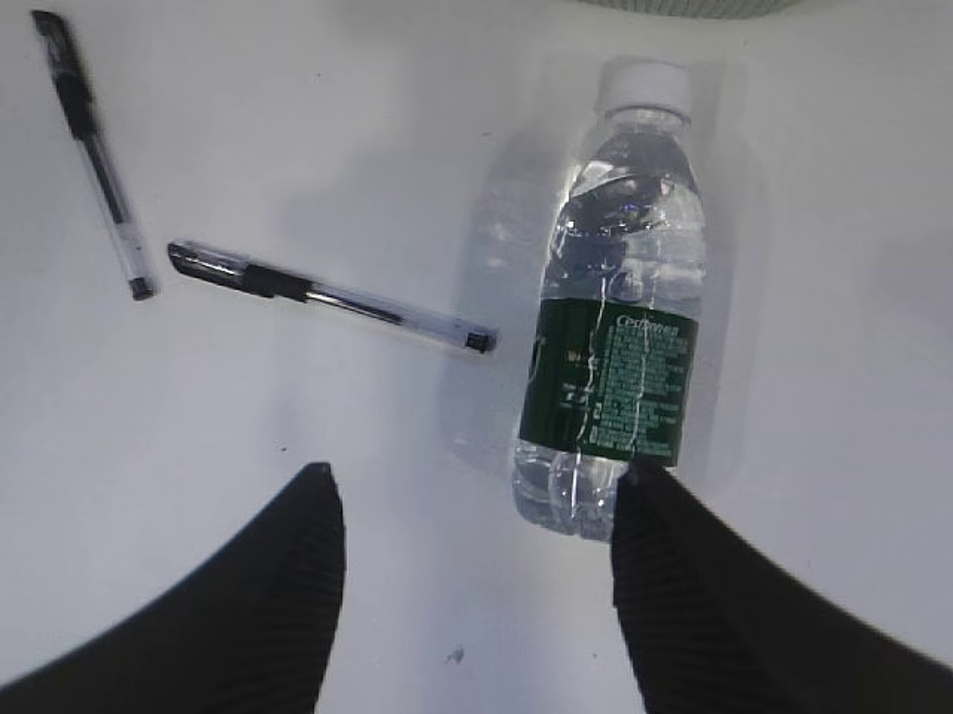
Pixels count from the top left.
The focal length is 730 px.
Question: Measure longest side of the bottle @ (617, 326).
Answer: 177mm

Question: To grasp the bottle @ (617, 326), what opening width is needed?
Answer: 57mm

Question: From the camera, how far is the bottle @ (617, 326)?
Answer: 254mm

